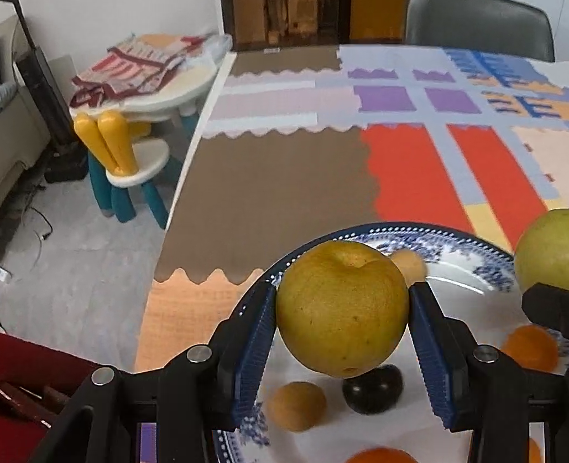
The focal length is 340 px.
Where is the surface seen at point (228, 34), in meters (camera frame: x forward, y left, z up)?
(1.048, 0.222, 0.680)

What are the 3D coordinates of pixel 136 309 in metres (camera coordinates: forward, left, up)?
(1.058, 0.508, -0.267)

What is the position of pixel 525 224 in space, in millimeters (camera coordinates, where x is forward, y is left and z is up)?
(227, -194, 3)

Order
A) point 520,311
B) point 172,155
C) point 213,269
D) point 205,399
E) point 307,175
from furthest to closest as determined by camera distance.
point 172,155
point 307,175
point 213,269
point 520,311
point 205,399

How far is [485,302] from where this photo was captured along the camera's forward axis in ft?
0.608

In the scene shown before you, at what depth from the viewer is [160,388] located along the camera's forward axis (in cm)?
6.9

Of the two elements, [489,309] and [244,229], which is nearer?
[489,309]

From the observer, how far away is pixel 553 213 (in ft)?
0.375

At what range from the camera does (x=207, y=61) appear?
1036mm

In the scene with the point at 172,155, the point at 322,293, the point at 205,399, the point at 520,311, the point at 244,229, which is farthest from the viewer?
the point at 172,155

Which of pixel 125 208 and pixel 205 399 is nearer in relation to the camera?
pixel 205 399

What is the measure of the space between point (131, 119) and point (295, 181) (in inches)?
36.56

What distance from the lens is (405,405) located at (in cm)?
15.7

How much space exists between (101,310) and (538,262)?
1.242 meters

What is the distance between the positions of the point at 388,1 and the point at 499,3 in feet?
1.852

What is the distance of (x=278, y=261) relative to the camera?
0.214 m

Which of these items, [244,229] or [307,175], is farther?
[307,175]

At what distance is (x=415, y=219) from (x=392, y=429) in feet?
0.510

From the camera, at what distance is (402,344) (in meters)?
0.180

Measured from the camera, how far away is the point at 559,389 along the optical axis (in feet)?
0.182

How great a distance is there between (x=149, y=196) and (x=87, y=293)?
43.9 centimetres

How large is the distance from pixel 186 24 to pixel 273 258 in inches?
56.54

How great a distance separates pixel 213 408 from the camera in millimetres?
70
